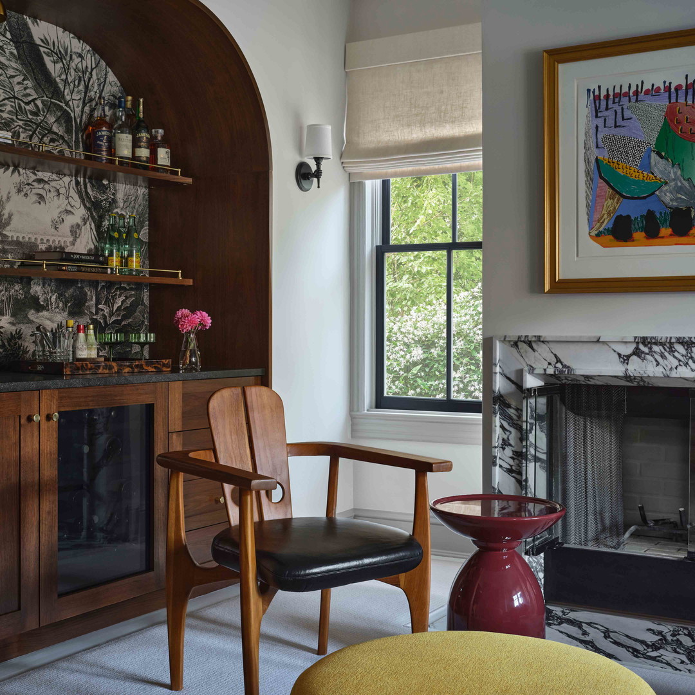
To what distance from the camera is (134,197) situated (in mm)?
3654

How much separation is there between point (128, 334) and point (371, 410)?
1466 mm

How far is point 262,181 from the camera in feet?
11.3

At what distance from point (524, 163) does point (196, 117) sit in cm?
157

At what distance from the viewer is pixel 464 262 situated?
4.05 meters

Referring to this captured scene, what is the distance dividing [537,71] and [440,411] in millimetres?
1920

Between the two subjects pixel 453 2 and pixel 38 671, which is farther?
pixel 453 2

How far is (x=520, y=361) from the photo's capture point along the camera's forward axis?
2.75m

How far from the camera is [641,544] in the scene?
2.73 meters

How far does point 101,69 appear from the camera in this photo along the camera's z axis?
346cm

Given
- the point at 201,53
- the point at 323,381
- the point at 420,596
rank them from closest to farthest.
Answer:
the point at 420,596, the point at 201,53, the point at 323,381

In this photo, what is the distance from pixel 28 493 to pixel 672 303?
2.18m

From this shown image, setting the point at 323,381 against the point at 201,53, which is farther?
the point at 323,381

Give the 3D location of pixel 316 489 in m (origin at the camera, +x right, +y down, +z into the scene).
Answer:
(-0.15, 0.71, 3.89)

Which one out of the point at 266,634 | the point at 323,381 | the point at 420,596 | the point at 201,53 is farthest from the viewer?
the point at 323,381

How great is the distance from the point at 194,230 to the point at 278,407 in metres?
1.30

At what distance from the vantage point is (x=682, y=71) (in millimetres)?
2512

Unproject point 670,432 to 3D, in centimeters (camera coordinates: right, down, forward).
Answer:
(113, 30, 271)

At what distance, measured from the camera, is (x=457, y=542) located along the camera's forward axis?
3814 mm

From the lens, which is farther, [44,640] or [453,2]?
[453,2]

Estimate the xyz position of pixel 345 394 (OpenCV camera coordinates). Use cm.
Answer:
(-1, 26, 419)

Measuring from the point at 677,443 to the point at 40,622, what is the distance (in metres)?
2.23

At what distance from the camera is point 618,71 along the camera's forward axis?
8.50ft
